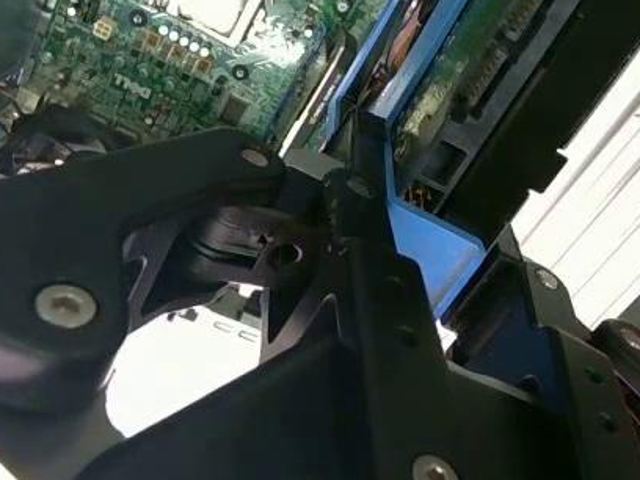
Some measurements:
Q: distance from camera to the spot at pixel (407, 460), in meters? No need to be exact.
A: 0.07 m
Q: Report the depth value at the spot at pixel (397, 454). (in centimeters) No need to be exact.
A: 7 cm
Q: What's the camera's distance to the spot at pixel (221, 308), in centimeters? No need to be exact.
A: 36 cm
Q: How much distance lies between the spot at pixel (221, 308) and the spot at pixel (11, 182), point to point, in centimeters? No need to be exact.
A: 28 cm
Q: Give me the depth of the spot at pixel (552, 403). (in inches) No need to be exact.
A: 4 in
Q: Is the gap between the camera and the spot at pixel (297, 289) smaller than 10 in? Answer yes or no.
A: Yes
